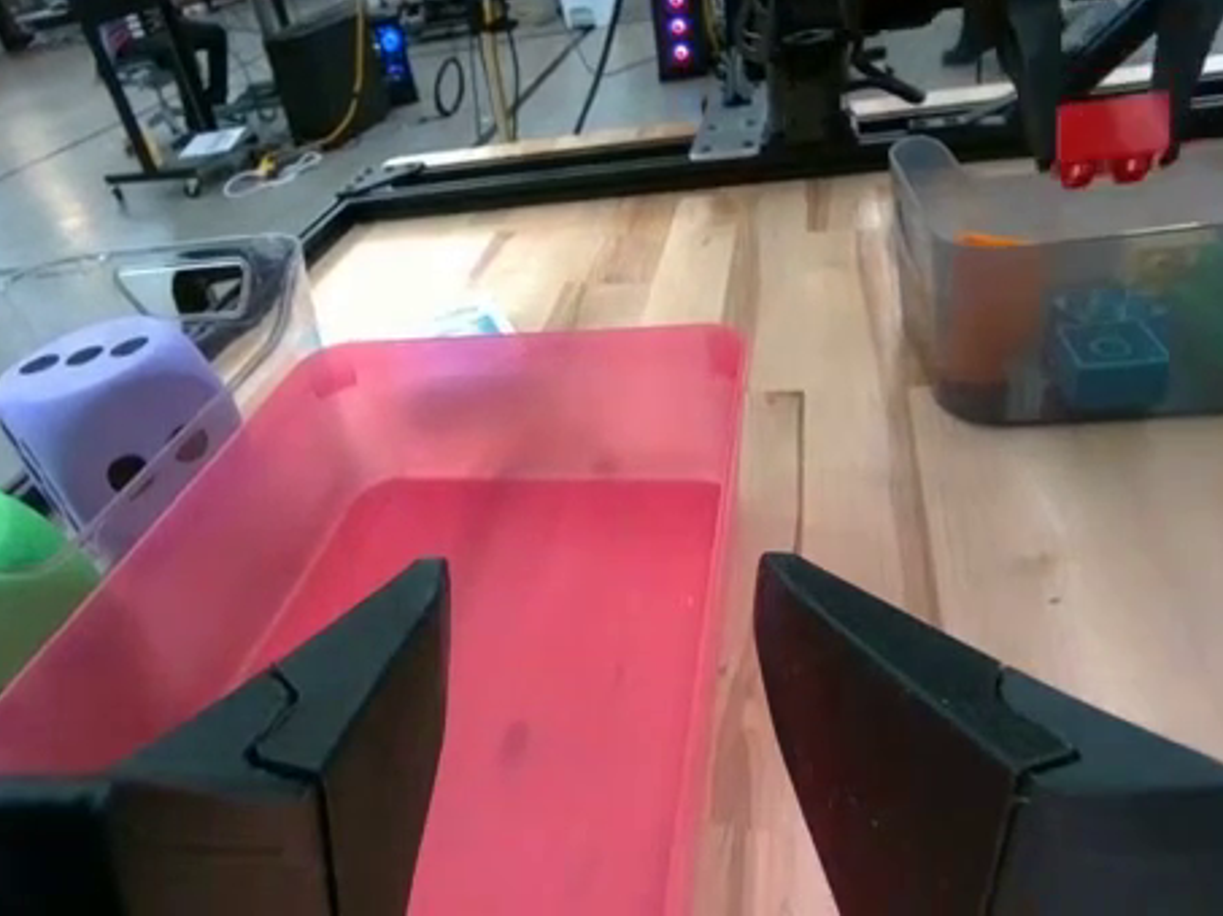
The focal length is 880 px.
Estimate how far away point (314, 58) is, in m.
4.353
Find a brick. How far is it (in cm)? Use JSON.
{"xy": [1116, 133], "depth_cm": 29.4}
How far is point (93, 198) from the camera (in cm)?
446.9
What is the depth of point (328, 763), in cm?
6.0
